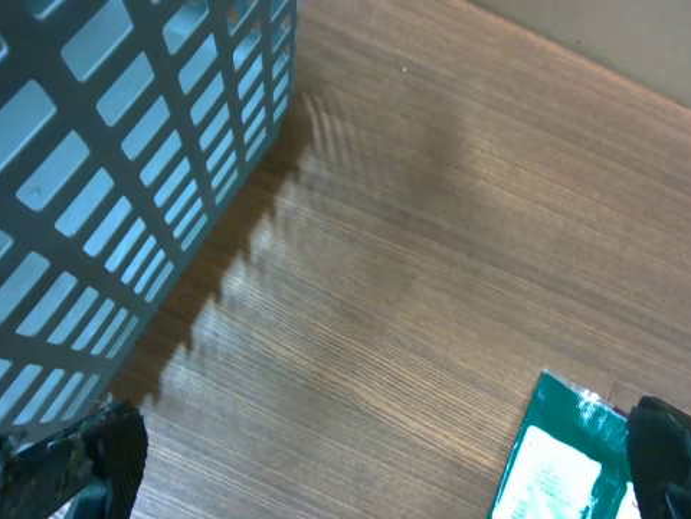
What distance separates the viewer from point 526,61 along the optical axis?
1.417ft

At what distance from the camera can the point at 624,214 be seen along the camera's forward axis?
1.235 feet

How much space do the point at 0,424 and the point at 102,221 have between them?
0.307ft

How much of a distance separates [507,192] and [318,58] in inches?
8.12

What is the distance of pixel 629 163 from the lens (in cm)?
39.4

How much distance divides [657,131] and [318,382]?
1.241ft

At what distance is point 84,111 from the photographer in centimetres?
15.6

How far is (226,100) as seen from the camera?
0.25m

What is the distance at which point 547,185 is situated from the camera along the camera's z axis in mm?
384

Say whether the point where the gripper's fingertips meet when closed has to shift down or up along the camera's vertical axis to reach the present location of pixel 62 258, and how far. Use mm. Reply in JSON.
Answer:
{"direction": "up", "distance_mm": 34}

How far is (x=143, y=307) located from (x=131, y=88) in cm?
15.4

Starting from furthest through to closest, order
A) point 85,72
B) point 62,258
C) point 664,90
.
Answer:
1. point 664,90
2. point 62,258
3. point 85,72

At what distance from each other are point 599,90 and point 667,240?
15.7 centimetres

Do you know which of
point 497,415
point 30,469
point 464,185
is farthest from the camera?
point 464,185

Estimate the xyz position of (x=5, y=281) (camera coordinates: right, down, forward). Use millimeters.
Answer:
(-110, 7, 161)

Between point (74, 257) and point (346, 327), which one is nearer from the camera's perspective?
point (74, 257)

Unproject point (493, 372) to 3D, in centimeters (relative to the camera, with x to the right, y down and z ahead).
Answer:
(10.6, 8.1, 32.6)

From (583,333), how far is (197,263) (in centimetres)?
29.2

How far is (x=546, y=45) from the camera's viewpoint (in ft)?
1.44

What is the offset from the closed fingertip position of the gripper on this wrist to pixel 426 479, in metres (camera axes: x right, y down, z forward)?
(0.045, 0.110, 0.206)

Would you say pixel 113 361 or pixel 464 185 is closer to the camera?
pixel 113 361

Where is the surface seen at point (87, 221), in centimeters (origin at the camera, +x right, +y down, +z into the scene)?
(-9.8, -1.5, 18.8)

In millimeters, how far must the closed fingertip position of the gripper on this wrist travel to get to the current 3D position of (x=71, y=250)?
150

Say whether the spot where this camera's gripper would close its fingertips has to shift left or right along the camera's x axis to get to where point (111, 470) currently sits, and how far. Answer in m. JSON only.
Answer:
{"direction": "left", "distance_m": 0.049}

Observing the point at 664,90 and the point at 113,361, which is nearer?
the point at 113,361

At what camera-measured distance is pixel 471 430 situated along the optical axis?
312mm

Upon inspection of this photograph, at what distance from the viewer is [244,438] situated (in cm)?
30.8
